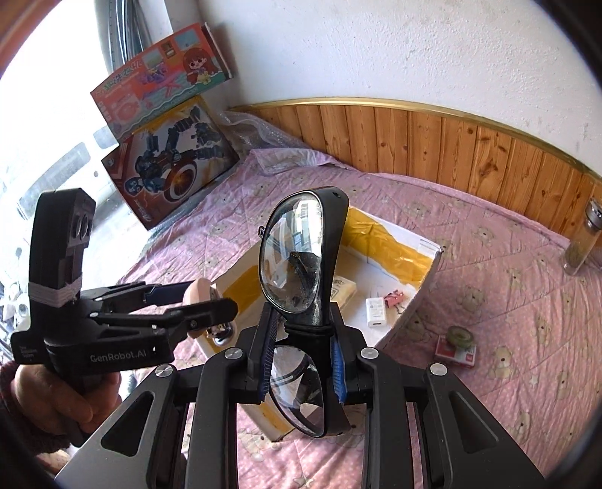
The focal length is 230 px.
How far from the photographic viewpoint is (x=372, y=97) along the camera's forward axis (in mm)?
496

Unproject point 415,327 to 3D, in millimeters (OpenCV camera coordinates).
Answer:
(185, 124, 319)

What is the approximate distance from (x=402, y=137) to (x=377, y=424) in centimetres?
63.6

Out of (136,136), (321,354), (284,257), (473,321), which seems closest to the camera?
(321,354)

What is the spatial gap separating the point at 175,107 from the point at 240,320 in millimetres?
781

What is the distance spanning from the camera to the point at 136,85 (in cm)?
51.1

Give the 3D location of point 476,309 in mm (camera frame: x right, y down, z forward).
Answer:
(307, 104, 303)

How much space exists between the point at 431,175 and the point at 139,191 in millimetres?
920

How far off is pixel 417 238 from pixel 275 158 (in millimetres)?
577

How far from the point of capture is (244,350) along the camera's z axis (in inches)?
3.23

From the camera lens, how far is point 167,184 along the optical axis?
2.314 ft

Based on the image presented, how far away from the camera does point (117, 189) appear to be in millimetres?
599

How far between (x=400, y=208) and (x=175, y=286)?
507 mm

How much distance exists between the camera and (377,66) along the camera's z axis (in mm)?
416

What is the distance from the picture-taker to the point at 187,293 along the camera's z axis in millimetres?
165

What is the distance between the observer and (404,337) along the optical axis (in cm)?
31.3

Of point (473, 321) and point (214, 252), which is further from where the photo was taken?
point (214, 252)

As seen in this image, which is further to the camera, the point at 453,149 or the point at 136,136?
the point at 136,136

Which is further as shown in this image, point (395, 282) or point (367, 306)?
point (395, 282)

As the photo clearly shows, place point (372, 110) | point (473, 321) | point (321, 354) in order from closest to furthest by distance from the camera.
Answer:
point (321, 354) → point (473, 321) → point (372, 110)

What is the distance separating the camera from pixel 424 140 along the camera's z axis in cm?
47.9

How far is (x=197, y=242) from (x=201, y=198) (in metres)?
0.213

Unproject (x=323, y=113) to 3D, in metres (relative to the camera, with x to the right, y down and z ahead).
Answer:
(0.076, -0.415, 0.617)
